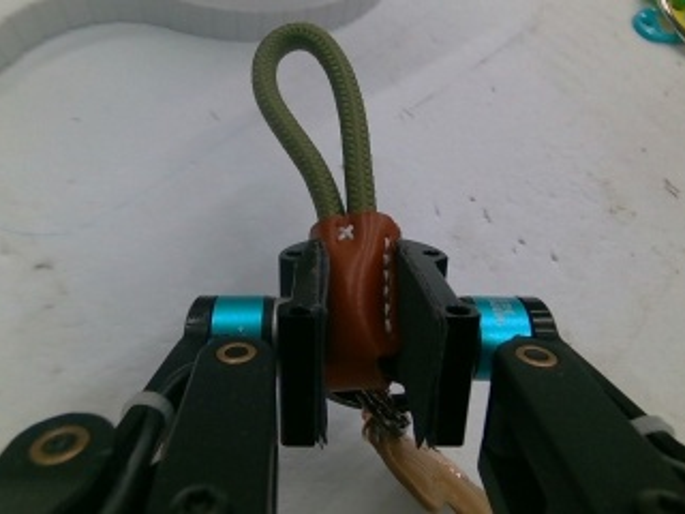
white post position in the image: white post not found
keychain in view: yes
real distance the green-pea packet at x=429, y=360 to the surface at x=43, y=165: green-pea packet not visible
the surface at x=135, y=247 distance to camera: 0.159 m
